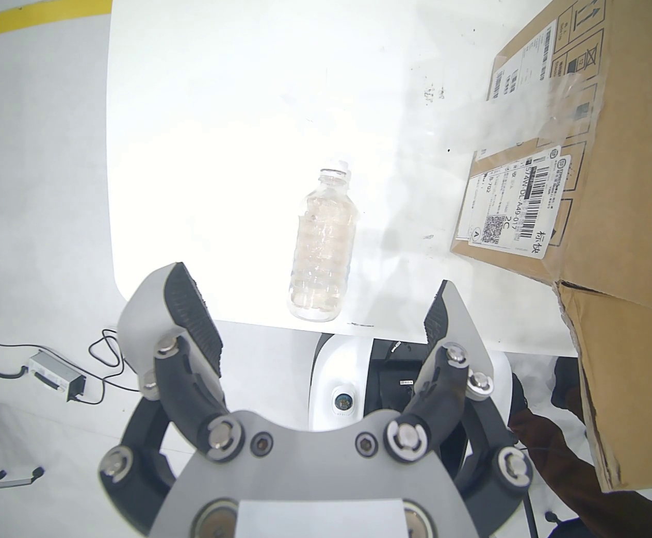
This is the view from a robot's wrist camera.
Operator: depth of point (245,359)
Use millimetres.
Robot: 1046 millimetres
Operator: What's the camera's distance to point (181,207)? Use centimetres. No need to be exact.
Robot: 32 centimetres
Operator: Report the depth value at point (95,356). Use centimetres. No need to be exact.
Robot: 105 centimetres
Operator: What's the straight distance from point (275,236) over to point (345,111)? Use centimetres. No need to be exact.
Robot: 17 centimetres
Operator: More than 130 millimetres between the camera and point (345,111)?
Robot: yes
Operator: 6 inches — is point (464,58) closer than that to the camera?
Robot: no
